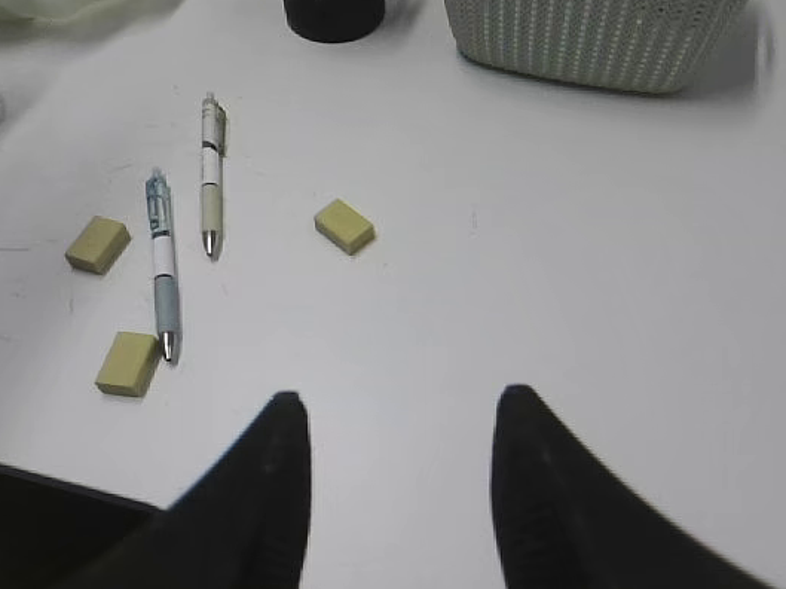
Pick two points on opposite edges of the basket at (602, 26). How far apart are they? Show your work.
Actual span ≈ 17.1 cm
Opposite edges: (452, 29), (727, 29)
Span in the image = 727 - 452 = 275 px
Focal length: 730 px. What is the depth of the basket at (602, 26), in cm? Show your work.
Depth = focal length × actual span / span in the image = 730 × 17.1 / 275 = 45.4 cm
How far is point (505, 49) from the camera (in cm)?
48.3
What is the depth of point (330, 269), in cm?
40.9
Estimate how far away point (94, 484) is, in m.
0.339
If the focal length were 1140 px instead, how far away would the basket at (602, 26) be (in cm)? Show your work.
Depth = focal length × actual span / span in the image = 1140 × 17.1 / 275 = 70.9 cm
